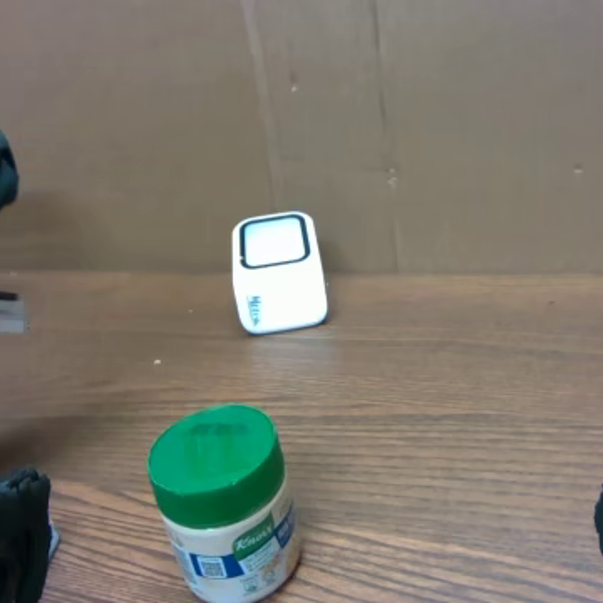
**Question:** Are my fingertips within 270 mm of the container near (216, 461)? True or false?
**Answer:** True

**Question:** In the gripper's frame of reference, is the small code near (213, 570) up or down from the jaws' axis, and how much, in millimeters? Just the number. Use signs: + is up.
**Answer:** -154

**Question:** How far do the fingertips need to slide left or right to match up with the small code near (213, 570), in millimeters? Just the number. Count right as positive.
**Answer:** -61

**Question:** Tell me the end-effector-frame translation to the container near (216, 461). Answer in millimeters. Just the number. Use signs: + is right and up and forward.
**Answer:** [-60, -109, 133]

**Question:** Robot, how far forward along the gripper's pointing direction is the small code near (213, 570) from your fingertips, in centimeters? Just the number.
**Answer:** 10.9

